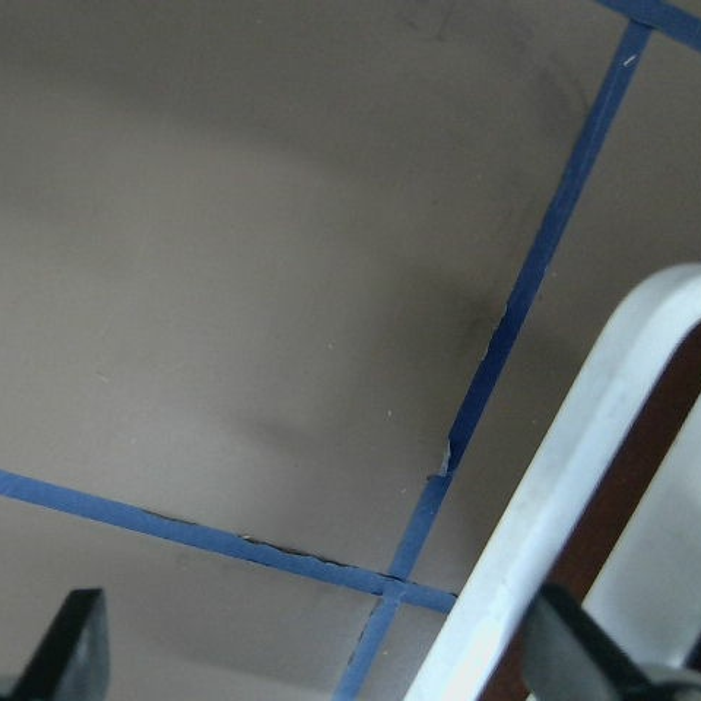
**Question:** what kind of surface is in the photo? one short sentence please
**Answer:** it's a flat, greyish surface with blue lines crossing it.

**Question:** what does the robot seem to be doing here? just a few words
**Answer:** can't tell from this view

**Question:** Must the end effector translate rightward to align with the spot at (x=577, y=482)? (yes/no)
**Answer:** Yes

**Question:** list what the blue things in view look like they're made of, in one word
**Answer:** tape

